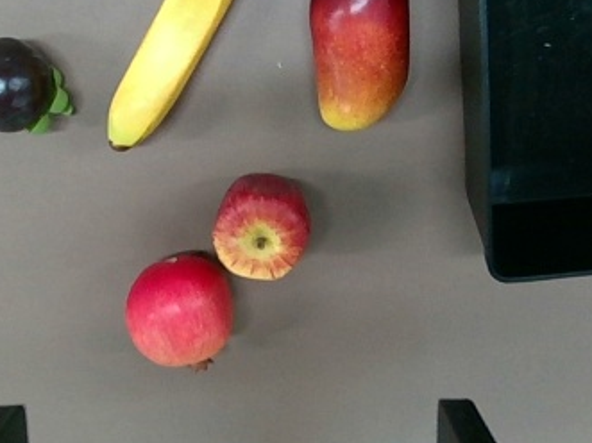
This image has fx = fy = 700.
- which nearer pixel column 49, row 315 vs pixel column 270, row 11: pixel column 270, row 11
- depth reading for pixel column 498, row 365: 570 millimetres
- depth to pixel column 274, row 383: 580 millimetres
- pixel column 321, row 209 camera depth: 520 millimetres
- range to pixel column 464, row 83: 466 millimetres
